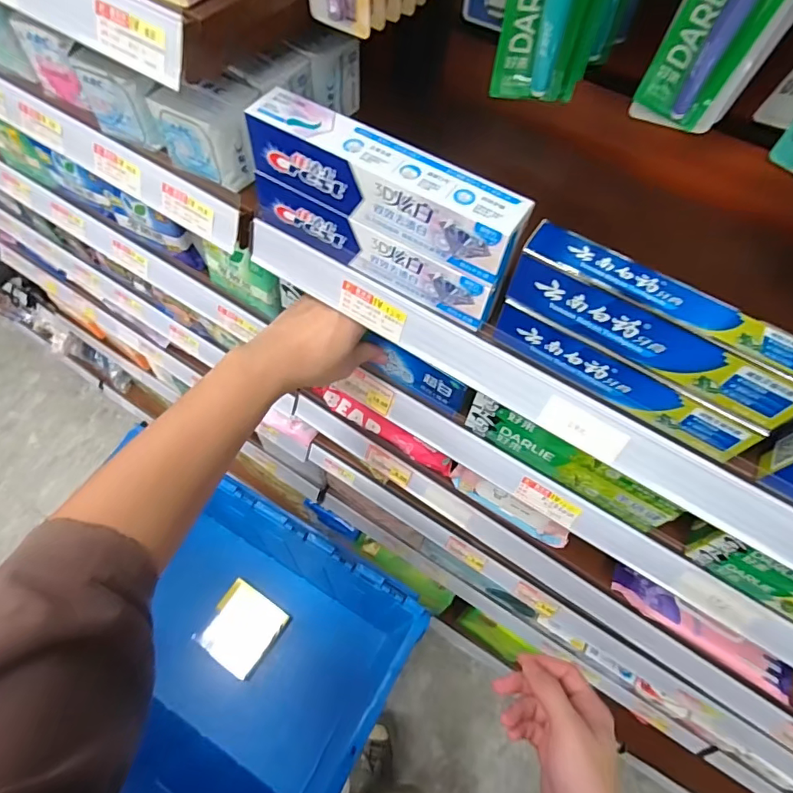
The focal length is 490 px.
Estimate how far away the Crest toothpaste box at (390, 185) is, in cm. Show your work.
Opposite edges: (246, 120), (517, 242)
True size ~ 21.3 cm
Size in the image = sqrt((517 - 246)**2 + (242 - 120)**2) = 297 px
Depth = focal length * true size / size in the image = 490 * 21.3 / 297 = 35.1 cm
